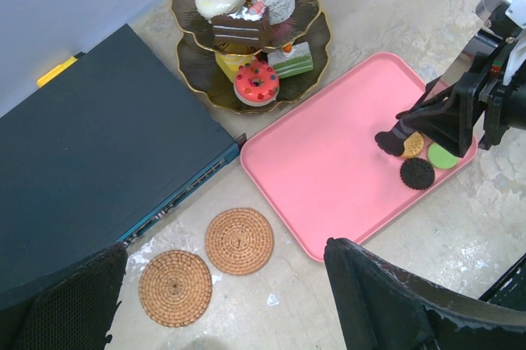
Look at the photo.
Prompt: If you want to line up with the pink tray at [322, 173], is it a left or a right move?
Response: right

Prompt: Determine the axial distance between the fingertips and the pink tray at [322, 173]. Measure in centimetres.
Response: 27.6

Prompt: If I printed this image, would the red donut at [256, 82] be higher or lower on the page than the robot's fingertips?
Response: higher

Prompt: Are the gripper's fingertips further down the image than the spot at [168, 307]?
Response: no

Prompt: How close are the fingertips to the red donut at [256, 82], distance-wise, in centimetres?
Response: 39.6

